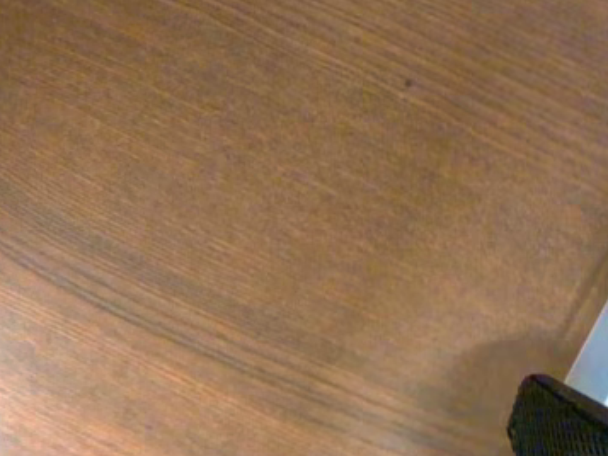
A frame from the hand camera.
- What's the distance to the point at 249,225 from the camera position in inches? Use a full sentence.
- From the lens, the point at 249,225 is about 11.5 inches away.
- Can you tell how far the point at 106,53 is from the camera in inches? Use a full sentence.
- The distance from the camera to the point at 106,53 is 11.3 inches.
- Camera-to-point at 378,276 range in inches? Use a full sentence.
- The z-distance from the camera to the point at 378,276 is 11.6 inches.
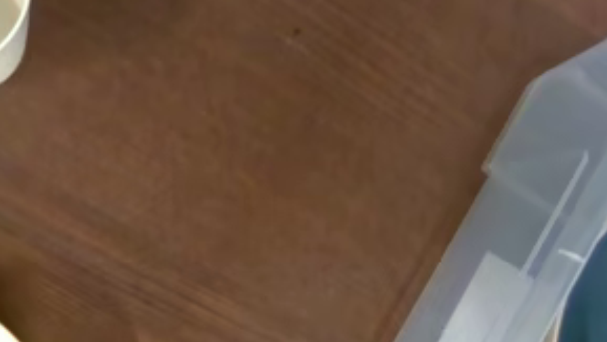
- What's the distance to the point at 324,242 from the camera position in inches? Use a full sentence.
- From the lens, the point at 324,242 is about 15.4 inches away.
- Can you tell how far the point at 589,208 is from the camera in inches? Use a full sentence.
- The distance from the camera to the point at 589,208 is 11.5 inches.
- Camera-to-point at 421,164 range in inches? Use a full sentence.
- The z-distance from the camera to the point at 421,164 is 16.2 inches.
